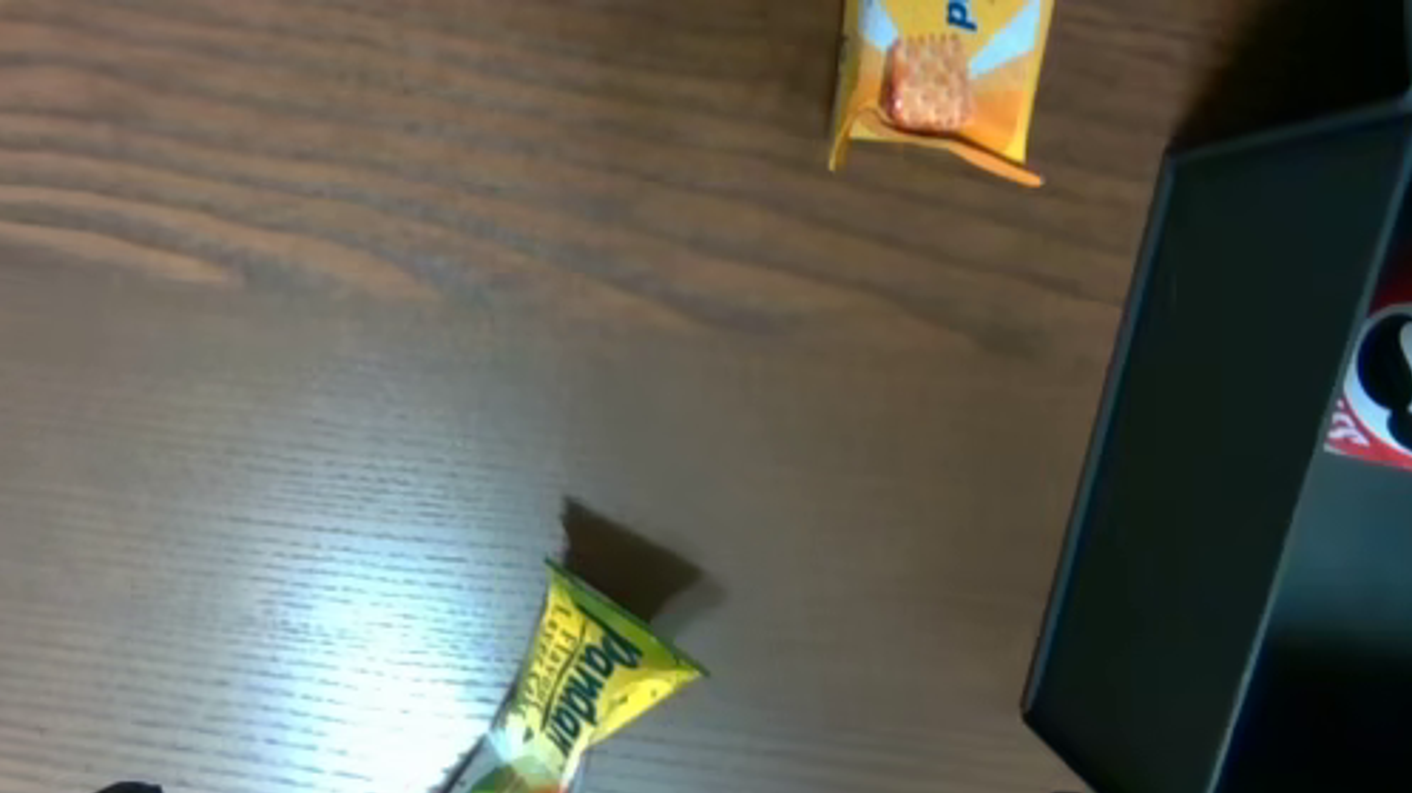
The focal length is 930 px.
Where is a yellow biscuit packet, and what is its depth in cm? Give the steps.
Pixel: (941, 55)
Endpoints: (839, 83), (1035, 93)
Apparent size = sqrt((1035 - 839)^2 + (93 - 83)^2) = 196 px
Physical size ≈ 5.1 cm
Depth = focal length * physical size / apparent size = 930 * 5.1 / 196 = 24.2 cm
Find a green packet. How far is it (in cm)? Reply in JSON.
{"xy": [600, 669], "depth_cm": 26.3}
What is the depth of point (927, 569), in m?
0.30
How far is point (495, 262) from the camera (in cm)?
26.9
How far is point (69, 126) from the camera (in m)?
0.26
